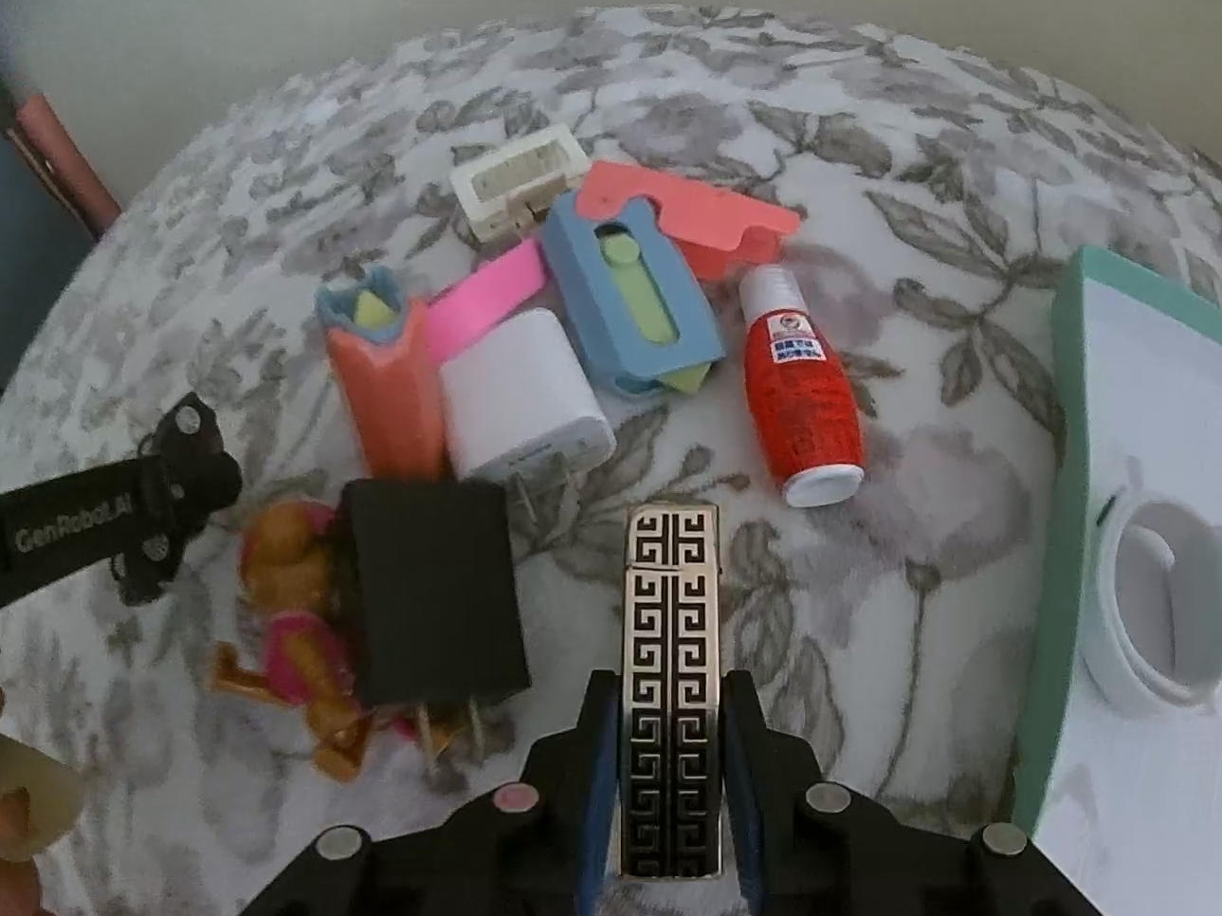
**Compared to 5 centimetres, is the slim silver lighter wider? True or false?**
false

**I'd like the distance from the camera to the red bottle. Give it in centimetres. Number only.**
14.1

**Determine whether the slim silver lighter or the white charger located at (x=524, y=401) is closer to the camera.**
slim silver lighter

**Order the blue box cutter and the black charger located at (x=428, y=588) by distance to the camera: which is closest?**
black charger

